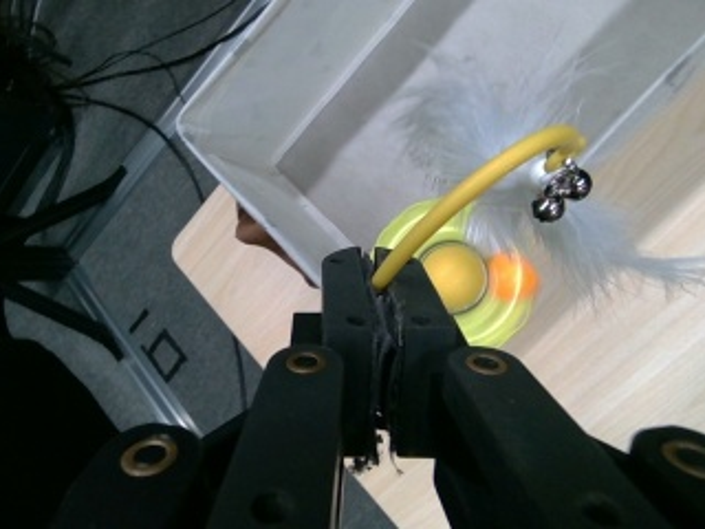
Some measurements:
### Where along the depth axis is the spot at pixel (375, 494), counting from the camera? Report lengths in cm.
55.2 cm

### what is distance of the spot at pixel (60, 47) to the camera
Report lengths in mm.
1550 mm

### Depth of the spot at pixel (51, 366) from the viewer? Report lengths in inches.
51.9 in

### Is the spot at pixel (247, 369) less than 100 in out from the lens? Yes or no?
Yes

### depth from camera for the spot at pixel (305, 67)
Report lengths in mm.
500 mm

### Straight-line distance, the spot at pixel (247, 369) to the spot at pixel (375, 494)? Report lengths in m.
0.820 m

